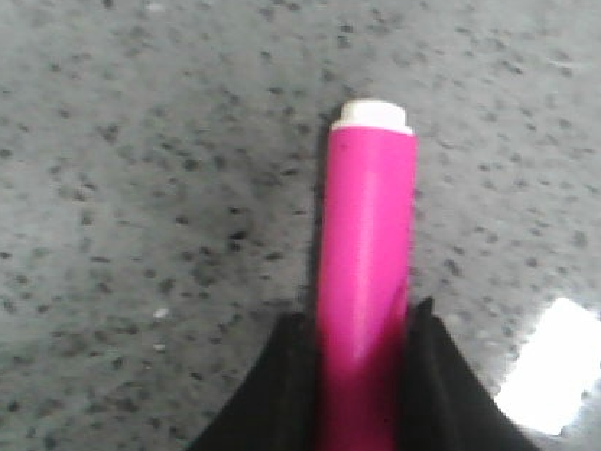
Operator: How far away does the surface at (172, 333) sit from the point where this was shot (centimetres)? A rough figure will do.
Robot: About 13 cm.
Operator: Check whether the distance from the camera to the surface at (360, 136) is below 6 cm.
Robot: No.
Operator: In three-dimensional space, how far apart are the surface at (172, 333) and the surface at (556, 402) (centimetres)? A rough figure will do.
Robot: About 7 cm.
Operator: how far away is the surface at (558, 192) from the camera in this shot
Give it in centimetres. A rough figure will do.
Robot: About 13 cm.
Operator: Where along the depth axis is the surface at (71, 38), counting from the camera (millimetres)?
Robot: About 140 mm.
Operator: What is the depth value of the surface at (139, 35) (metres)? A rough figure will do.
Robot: About 0.14 m.
